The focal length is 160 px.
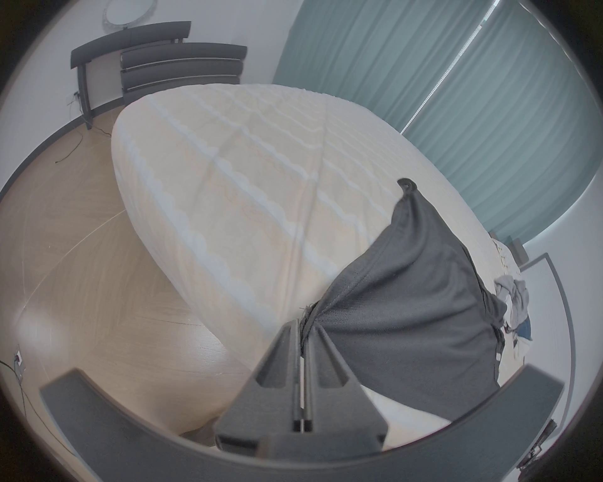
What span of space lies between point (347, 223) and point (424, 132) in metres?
1.61

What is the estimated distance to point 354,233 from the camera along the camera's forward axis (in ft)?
0.61

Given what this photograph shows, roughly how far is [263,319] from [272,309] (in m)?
0.01

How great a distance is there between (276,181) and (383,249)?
0.15 m

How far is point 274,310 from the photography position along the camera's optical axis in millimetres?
117

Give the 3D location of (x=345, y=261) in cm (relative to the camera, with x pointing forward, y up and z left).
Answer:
(16.1, -2.1, -4.6)

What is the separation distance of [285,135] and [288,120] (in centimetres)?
7.6

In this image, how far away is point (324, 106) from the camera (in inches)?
18.08

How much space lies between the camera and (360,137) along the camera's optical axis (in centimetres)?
40.1

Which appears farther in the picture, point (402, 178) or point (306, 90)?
point (306, 90)

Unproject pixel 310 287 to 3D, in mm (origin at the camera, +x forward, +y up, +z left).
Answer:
(133, -39, -8)

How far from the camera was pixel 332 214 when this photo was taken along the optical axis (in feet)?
0.62

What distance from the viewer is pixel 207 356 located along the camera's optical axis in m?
0.37

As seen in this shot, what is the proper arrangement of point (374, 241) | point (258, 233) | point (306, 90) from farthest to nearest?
1. point (306, 90)
2. point (374, 241)
3. point (258, 233)

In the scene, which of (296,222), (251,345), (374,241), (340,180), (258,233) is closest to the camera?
(251,345)

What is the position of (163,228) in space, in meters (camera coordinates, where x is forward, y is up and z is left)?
(0.117, 0.011, 0.120)

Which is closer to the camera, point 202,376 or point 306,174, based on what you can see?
point 306,174

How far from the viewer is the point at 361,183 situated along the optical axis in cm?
25.4

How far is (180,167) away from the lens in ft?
0.47

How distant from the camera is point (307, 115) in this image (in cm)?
33.5

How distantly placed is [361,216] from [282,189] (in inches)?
4.27

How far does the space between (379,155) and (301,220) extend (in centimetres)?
36.6

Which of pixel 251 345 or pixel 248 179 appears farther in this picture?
pixel 248 179
